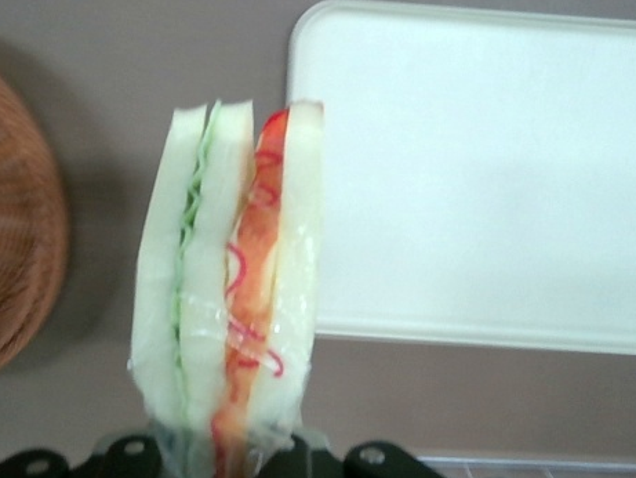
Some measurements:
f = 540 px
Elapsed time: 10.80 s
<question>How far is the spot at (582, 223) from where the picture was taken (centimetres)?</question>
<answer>about 44.6 cm</answer>
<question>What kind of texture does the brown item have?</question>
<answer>It has a woven, wicker-like texture.</answer>
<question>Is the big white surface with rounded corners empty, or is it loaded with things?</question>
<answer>It looks empty</answer>
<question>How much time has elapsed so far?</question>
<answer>The elapsed time is 10.80 s.</answer>
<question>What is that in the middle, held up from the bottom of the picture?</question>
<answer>A wrapped sandwich</answer>
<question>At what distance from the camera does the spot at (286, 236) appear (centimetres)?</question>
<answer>about 12.4 cm</answer>
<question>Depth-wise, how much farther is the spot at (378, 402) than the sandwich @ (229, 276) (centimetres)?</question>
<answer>about 36.5 cm</answer>
